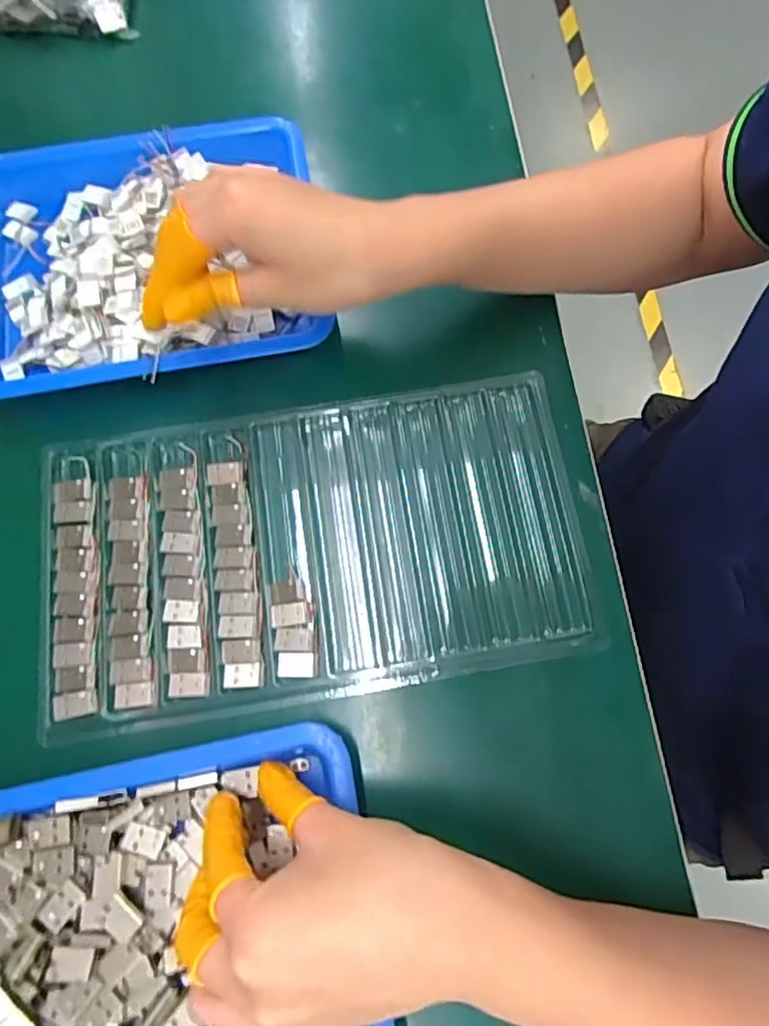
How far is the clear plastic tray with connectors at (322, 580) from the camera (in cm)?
32.5
